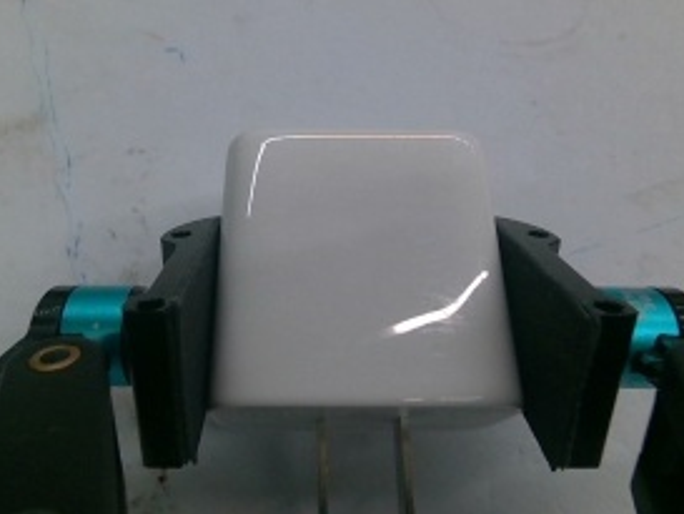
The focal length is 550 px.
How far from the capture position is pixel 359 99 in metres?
0.15

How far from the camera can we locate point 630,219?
13.9cm

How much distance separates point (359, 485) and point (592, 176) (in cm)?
9.7

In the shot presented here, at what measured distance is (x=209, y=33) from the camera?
0.16 meters

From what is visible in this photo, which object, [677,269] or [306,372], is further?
[677,269]

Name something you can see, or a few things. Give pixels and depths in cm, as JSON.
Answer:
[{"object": "glossy white charger", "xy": [359, 274], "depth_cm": 7.7}]

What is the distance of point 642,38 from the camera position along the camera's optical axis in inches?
6.72

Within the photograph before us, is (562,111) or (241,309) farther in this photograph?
(562,111)

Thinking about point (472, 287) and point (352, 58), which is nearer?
point (472, 287)

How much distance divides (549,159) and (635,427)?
7.2 centimetres

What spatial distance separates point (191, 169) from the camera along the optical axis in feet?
0.45

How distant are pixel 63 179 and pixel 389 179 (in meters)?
0.09

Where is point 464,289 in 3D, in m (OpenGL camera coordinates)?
(0.017, -0.005, -0.078)

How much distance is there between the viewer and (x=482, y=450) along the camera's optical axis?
0.11 metres

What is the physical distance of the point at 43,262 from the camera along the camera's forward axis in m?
0.12

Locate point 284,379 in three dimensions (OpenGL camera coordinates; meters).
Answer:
(-0.008, -0.016, -0.070)

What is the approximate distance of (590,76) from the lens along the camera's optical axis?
0.16 meters

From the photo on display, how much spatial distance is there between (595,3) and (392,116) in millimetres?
84
